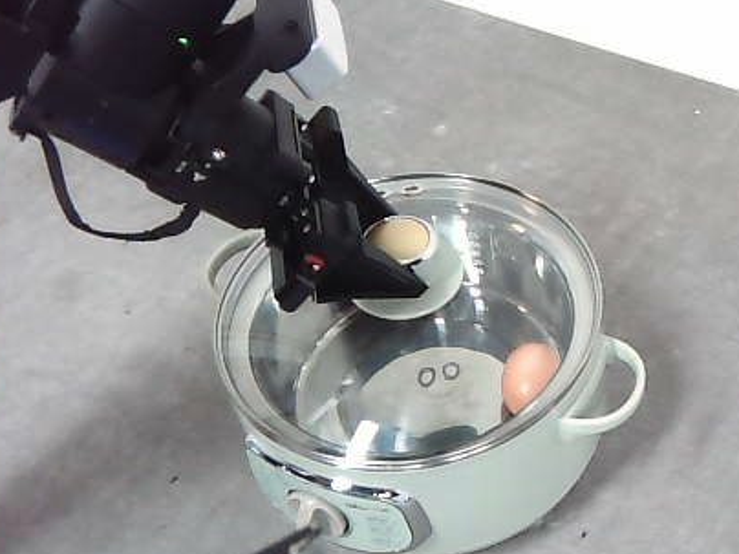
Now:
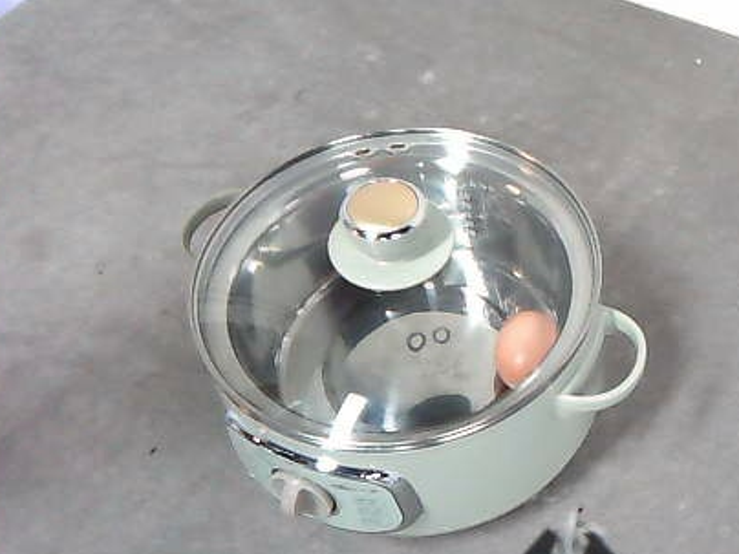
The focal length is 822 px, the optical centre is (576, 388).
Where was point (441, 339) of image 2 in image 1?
[451, 374]
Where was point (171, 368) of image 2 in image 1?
[192, 401]
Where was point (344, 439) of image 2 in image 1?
[359, 459]
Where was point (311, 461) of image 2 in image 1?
[327, 481]
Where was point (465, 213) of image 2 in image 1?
[475, 251]
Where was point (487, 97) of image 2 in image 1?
[496, 147]
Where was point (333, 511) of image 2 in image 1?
[346, 530]
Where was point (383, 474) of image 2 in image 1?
[393, 493]
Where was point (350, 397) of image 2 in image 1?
[363, 424]
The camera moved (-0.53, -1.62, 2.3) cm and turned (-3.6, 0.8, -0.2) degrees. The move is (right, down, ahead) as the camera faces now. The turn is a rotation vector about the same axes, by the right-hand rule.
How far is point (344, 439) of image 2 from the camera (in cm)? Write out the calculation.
In image 1: (359, 459)
Lens distortion: small
Corrected for the turn = (359, 459) rotated by (3.6, -0.8, 0.2) degrees = (347, 407)
Parallax in y = 407 − 439 = -32 px
Pixels from centre = 407 − 388 = 19 px
Depth = (focal length × move down − pixels from centre × move ahead) / parallax = (822 × (-1.62) − 19 × 2.3) / (-32) = (-1331.64 − 43.7) / (-32) = -1375.34 / (-32) = 43.0 cm
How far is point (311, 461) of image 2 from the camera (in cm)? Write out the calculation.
In image 1: (327, 481)
Lens distortion: small
Corrected for the turn = (327, 481) rotated by (3.6, -0.8, 0.2) degrees = (315, 428)
Parallax in y = 428 − 461 = -33 px
Pixels from centre = 428 − 388 = 40 px
Depth = (focal length × move down − pixels from centre × move ahead) / parallax = (822 × (-1.62) − 40 × 2.3) / (-33) = (-1331.64 − 92) / (-33) = -1423.64 / (-33) = 43.1 cm
